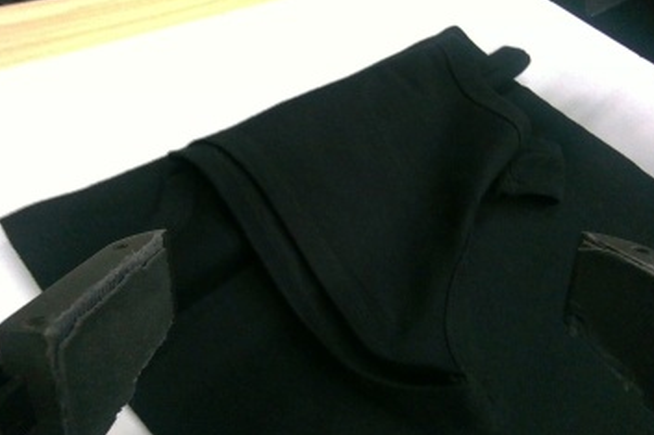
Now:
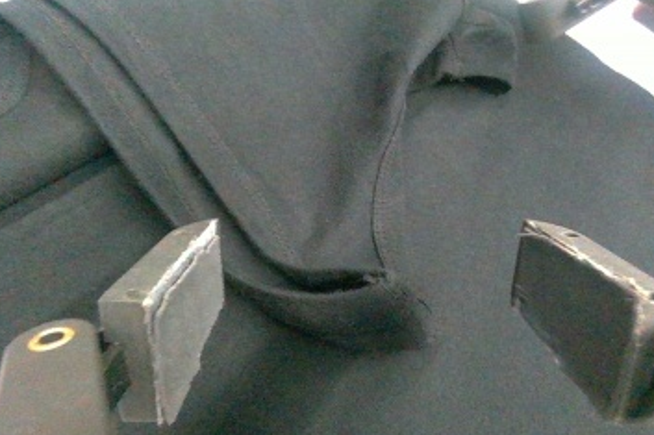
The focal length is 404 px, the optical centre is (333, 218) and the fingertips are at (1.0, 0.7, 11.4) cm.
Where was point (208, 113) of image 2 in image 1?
[321, 228]
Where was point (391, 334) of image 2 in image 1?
[467, 422]
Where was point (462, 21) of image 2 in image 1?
[519, 151]
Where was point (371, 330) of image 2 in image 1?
[450, 417]
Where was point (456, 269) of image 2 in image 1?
[513, 366]
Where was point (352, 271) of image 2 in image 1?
[433, 366]
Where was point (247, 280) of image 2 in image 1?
[354, 368]
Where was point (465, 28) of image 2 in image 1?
[522, 156]
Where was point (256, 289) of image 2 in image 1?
[363, 377]
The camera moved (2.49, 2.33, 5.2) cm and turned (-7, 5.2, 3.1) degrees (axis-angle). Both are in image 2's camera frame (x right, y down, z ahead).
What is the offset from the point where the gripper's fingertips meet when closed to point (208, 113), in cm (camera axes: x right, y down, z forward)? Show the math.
Match in image 1: (321, 228)
Lens distortion: small
Corrected for the turn = (321, 228) rotated by (7, -5.2, -3.1) degrees = (283, 180)
Disparity in x = 283 − 208 = 75 px
Pixels from centre = 283 − 333 = -50 px
Depth = (focal length × move right − pixels from centre × move ahead) ÷ disparity = (404 × 2.49 − (-50) × 5.2) ÷ 75 = (1005.96 − (-260)) ÷ 75 = 1265.96 ÷ 75 = 16.9 cm
Right of the camera = (x − centre x) × depth ÷ focal length = (208 − 333) × 16.9 ÷ 404 = -5.2 cm
Down from the camera = (y − centre y) × depth ÷ focal length = (113 − 218) × 16.9 ÷ 404 = -4.4 cm
From the fingertips = (right, down, depth) − fingertips = (-5.2, -4.4, 16.9) − (1.0, 0.7, 11.4) = (-6.2, -5.1, 5.5) cm
Would the fingertips close on that exact spot? no
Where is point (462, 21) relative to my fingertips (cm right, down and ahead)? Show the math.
Match in image 1: (519, 151)
Lens distortion: small
Corrected for the turn = (519, 151) rotated by (7, -5.2, -3.1) degrees = (476, 93)
Disparity in y = 93 − 21 = 72 px
Pixels from centre = 93 − 218 = -125 px
Depth = (focal length × move down − pixels from centre × move ahead) ÷ disparity = (404 × 2.33 − (-125) × 5.2) ÷ 72 = (941.32 − (-650)) ÷ 72 = 1591.32 ÷ 72 = 22.1 cm
Right of the camera = (x − centre x) × depth ÷ focal length = (462 − 333) × 22.1 ÷ 404 = 7.1 cm
Down from the camera = (y − centre y) × depth ÷ focal length = (21 − 218) × 22.1 ÷ 404 = -10.8 cm
From the fingertips = (right, down, depth) − fingertips = (7.1, -10.8, 22.1) − (1.0, 0.7, 11.4) = (6.1, -11.5, 10.7) cm
Would the fingertips close on that exact spot? no
